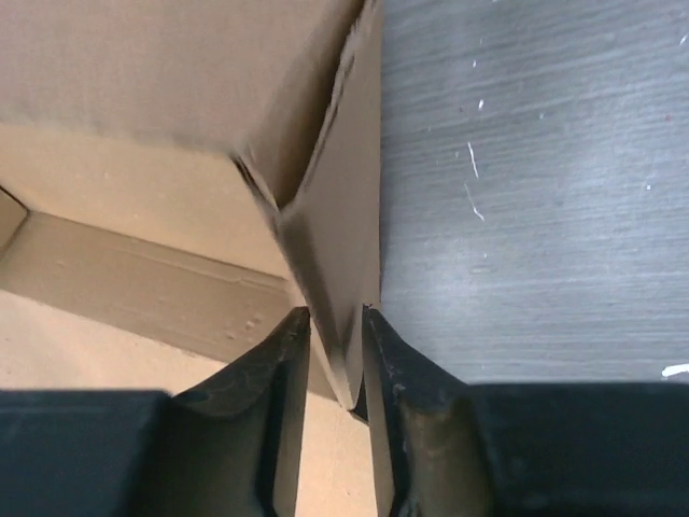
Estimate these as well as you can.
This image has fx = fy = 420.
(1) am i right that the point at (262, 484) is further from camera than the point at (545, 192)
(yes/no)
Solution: No.
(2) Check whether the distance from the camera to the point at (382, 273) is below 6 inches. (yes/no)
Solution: No.
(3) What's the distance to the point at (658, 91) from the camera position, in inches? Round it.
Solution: 7 inches from the camera.
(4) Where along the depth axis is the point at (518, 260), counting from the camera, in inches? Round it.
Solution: I'd estimate 8 inches.
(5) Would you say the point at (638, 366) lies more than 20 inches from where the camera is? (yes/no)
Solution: No.
